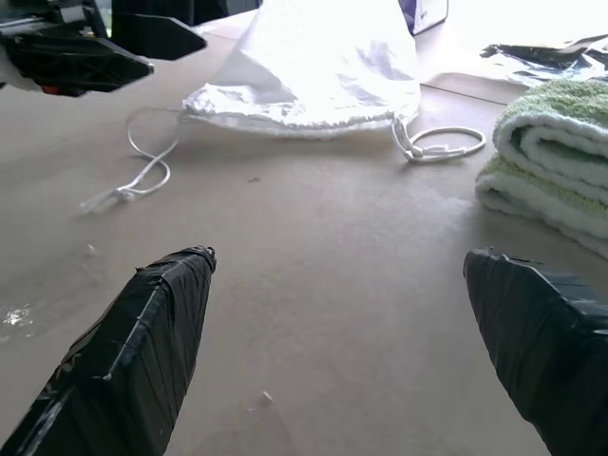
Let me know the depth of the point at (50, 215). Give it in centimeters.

25.0

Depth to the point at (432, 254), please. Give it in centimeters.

19.2

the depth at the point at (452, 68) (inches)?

15.1

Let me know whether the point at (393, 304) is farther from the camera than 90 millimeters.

Yes

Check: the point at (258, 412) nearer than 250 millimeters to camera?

Yes

